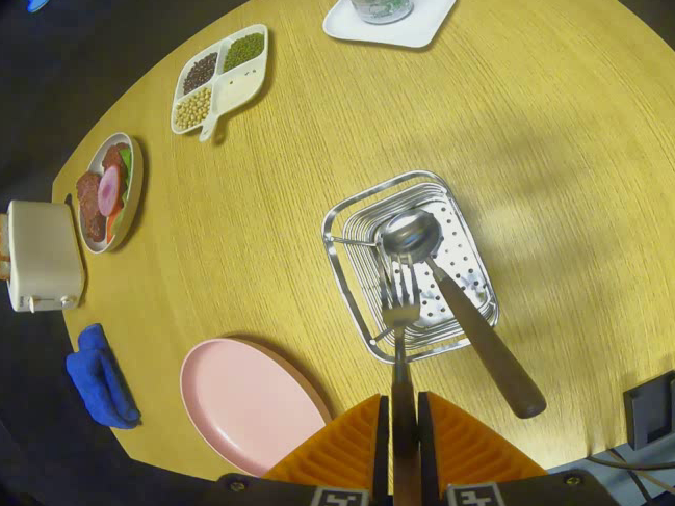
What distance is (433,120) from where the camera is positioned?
26.5cm

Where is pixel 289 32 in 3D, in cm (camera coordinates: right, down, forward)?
(-7.8, -31.9, 34.4)

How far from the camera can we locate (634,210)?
190 millimetres

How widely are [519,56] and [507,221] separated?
0.19 meters

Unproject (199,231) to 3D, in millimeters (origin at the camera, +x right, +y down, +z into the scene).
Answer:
(-163, -30, 375)

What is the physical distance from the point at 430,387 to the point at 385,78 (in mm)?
326

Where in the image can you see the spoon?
(457,294)

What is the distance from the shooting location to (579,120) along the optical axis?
0.21 metres

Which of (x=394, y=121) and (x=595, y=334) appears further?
(x=394, y=121)

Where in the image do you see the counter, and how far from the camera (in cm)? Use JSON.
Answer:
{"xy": [613, 189], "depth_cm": 19.9}

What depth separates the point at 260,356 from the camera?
1.039ft

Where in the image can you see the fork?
[397, 321]

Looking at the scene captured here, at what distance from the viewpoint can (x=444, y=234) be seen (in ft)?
0.83

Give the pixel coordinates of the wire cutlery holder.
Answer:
[364, 210]

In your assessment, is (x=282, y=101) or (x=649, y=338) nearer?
(x=649, y=338)

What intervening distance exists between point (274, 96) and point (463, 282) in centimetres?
29.9

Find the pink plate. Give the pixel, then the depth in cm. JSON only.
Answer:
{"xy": [243, 397], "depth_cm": 33.5}

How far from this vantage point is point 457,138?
25.6cm

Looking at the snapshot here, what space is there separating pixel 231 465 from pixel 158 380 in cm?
17.1

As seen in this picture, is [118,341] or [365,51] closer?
[365,51]

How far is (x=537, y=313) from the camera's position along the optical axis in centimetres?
22.4

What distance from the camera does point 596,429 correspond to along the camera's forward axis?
0.625 feet
